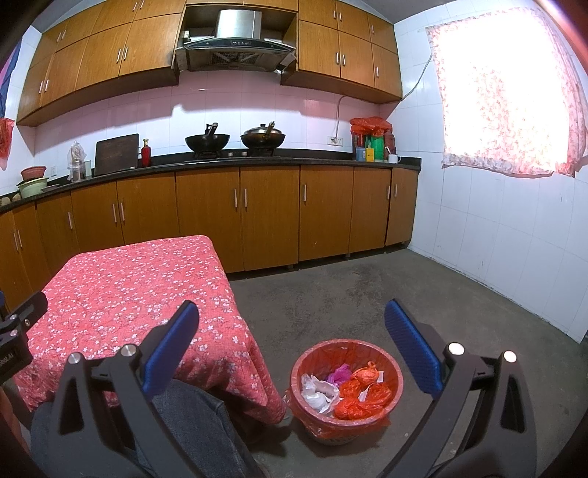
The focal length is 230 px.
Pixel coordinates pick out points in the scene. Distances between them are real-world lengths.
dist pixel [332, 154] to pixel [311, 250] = 1.03m
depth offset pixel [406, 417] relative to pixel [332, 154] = -1.52m
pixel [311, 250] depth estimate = 1.62m
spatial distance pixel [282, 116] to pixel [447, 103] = 1.47m
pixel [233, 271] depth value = 1.45m
